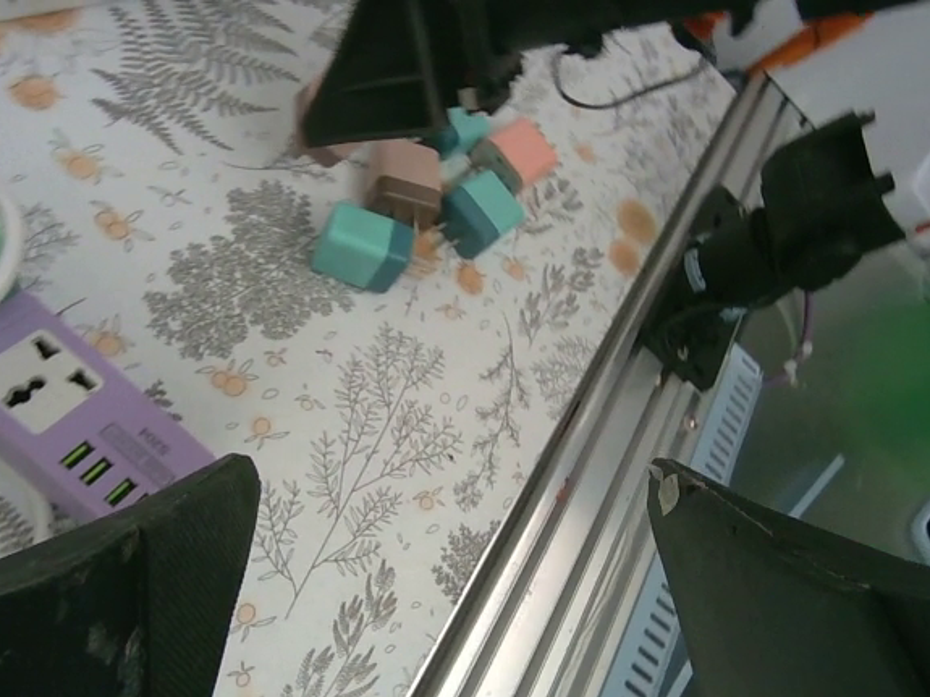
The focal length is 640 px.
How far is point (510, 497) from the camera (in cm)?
37.2
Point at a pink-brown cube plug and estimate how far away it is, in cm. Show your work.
Position in the image: (403, 193)
Edges: (367, 179), (439, 189)
Size in pixels = sqrt((439 - 367)**2 + (189 - 179)**2) = 73 px
Real size ~ 4.3 cm
Depth = focal length * real size / size in pixels = 640 * 4.3 / 73 = 37.7 cm
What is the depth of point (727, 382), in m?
0.489
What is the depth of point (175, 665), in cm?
10.6
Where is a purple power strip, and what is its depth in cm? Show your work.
Position in the image: (21, 380)
Edges: (18, 469), (109, 364)
Size in pixels = sqrt((109 - 18)**2 + (469 - 364)**2) = 139 px
Real size ~ 5.4 cm
Depth = focal length * real size / size in pixels = 640 * 5.4 / 139 = 24.9 cm
